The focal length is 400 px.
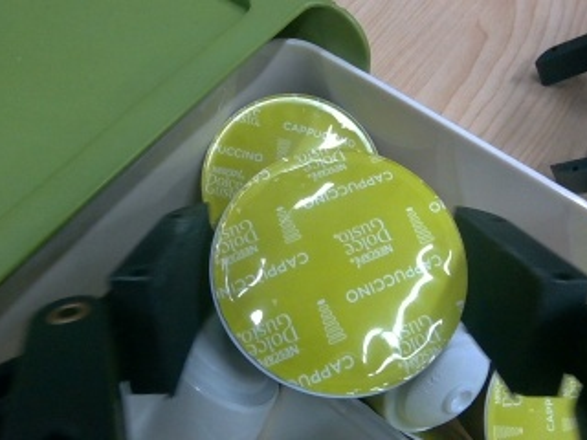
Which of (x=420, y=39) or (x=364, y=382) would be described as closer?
(x=364, y=382)

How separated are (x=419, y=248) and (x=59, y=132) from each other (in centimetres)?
7.8

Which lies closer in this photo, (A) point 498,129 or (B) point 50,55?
(B) point 50,55

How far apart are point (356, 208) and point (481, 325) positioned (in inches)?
1.41

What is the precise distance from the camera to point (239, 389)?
0.081 metres

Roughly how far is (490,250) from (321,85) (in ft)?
0.212

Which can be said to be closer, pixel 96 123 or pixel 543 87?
pixel 96 123

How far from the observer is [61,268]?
90 millimetres

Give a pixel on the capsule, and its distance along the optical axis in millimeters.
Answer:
(338, 275), 74 millimeters

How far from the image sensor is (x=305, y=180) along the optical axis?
0.270 feet

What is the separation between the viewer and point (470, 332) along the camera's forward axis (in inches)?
3.38

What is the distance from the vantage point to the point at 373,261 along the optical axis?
0.245 feet

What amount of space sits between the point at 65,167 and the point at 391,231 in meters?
0.066

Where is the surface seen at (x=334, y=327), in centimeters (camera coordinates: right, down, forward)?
(0.7, 1.9, 7.1)

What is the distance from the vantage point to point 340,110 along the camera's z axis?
0.110 meters

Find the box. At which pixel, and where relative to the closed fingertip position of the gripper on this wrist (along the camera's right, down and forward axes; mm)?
[499,180], offset (43, -17, -10)

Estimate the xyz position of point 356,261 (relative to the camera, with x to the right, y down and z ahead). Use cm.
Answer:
(1.2, 0.8, 7.5)

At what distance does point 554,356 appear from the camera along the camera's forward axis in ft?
0.226

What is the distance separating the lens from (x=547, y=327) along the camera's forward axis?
0.067 metres
